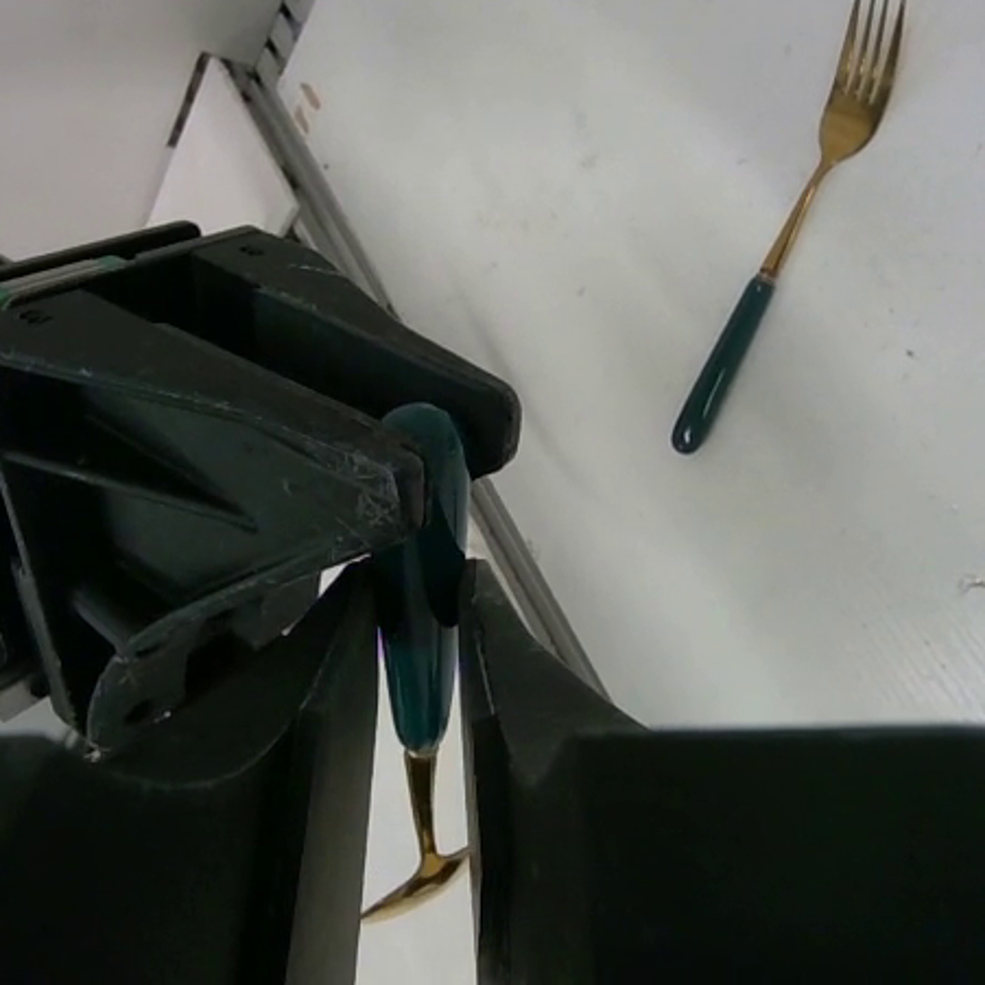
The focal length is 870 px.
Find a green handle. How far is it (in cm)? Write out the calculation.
Location: (726, 363)
Opposite edges: (681, 450), (767, 278)
Span in pixels = √((767 − 681)² + (450 − 278)²) = 192 px
Real span ≈ 8.2 cm
Distance = focal length × real span / span in pixels = 870 × 8.2 / 192 = 37.2 cm
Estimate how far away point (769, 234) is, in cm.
36.0
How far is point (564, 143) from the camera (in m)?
0.441
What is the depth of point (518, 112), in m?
0.463
